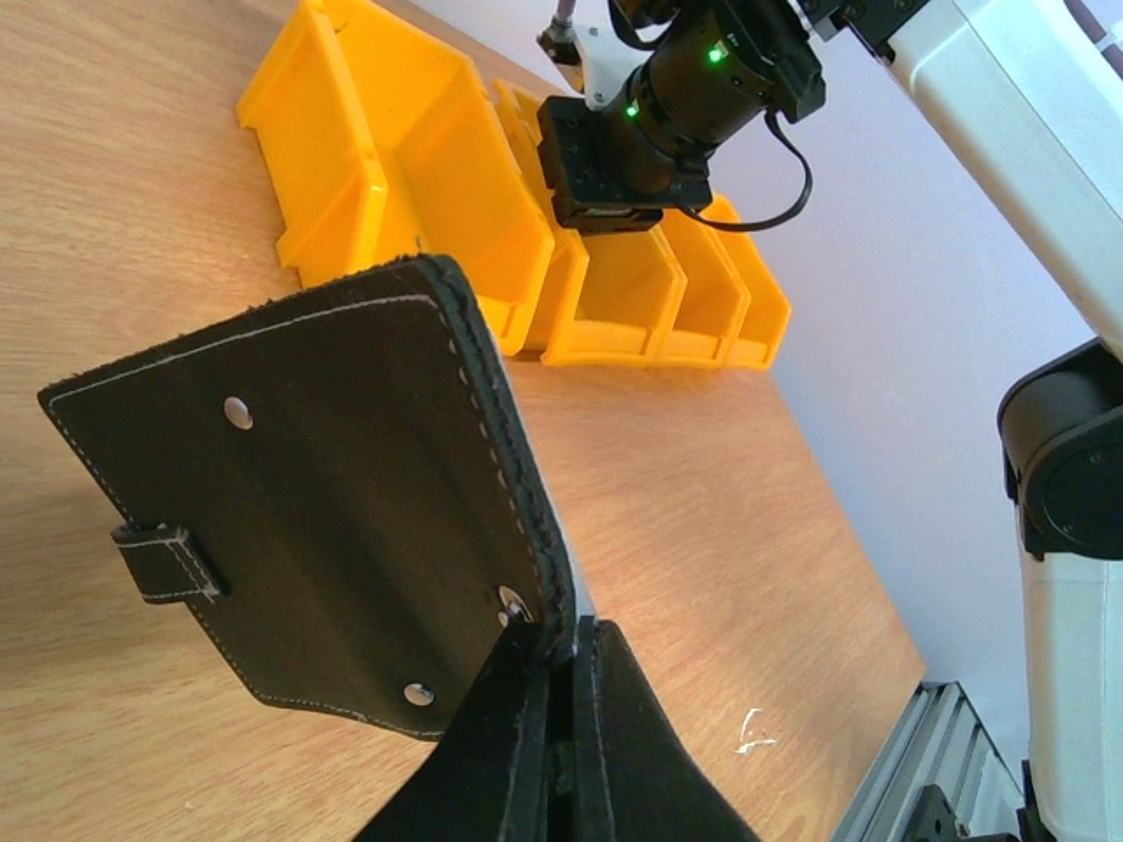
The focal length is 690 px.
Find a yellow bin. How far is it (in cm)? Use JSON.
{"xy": [430, 148], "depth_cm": 42.1}
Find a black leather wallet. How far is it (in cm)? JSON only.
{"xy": [313, 463], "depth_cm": 10.8}
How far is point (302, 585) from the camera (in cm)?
13.0
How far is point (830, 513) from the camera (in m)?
0.710
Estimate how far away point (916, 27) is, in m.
0.266
